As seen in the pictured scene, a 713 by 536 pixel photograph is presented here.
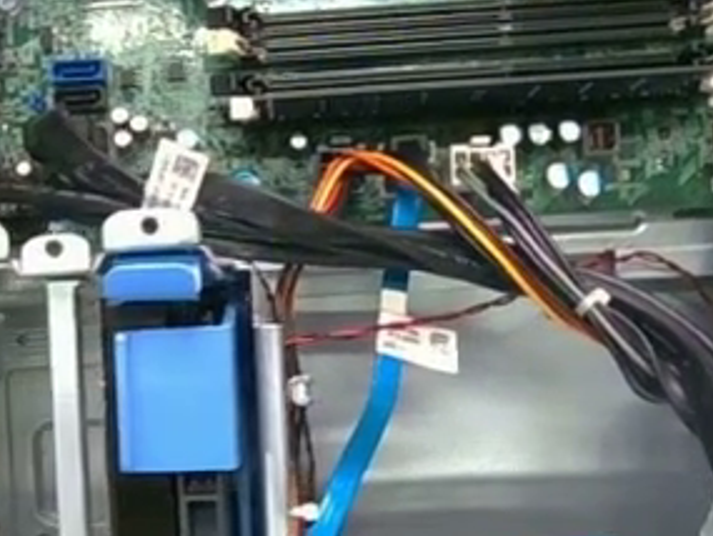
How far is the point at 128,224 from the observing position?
0.178m

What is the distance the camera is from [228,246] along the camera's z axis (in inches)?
10.29

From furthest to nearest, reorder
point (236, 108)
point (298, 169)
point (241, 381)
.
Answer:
1. point (298, 169)
2. point (236, 108)
3. point (241, 381)

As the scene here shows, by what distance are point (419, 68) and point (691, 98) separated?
3.41 inches

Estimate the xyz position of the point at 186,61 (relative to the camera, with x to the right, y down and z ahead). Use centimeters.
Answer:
(-5.5, -6.6, 32.3)

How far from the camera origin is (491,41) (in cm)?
32.2

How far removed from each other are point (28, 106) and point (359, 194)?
0.110 m

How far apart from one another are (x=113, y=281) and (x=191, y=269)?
0.046 ft

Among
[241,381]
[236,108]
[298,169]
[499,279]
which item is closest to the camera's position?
[241,381]

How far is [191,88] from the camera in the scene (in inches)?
12.71

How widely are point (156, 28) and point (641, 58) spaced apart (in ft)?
0.493

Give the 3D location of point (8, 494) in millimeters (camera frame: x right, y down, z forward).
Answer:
(-118, 77, 321)

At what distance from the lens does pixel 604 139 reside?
12.78 inches

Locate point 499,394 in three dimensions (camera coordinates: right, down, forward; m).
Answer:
(0.047, 0.043, 0.342)

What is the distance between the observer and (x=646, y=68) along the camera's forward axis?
1.051 feet

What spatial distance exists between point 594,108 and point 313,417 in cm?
13.2

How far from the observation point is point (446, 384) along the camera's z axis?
0.341m

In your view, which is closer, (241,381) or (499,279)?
(241,381)

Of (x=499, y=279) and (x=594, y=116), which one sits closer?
(x=499, y=279)

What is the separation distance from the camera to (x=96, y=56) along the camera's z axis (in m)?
0.321

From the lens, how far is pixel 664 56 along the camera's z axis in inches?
12.73

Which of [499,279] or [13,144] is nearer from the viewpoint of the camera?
[499,279]

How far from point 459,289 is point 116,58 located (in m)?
0.136
